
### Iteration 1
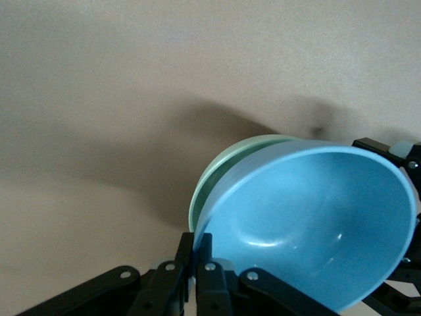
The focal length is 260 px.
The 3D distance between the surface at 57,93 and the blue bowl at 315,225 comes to 23 centimeters.
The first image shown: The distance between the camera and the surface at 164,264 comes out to 12 centimeters.
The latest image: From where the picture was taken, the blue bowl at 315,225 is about 20 centimeters away.

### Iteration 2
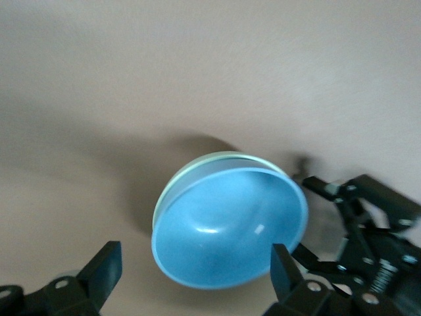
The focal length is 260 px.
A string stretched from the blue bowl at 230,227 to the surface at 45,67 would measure 23 centimeters.
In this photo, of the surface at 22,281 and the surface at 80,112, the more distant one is the surface at 22,281.
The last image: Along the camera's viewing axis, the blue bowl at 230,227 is 27 centimeters out.
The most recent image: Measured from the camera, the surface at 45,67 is 21 centimeters away.

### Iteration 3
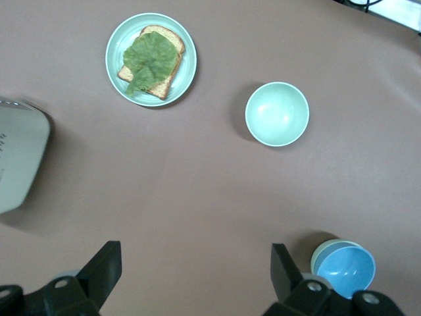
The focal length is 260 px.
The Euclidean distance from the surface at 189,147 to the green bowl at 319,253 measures 38 centimeters.

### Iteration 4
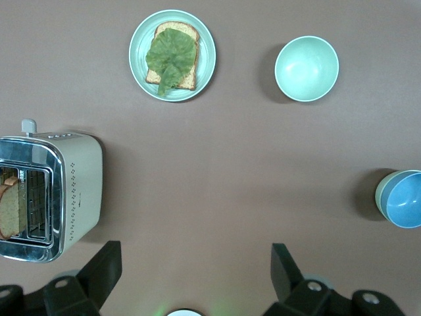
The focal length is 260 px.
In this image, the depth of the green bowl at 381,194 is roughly 58 centimeters.
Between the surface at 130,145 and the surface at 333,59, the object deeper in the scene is the surface at 130,145.
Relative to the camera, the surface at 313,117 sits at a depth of 61 centimeters.
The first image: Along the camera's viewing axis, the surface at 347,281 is 18 centimeters out.
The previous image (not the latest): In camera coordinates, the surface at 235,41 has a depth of 57 centimeters.
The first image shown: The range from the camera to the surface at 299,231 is 20 centimeters.
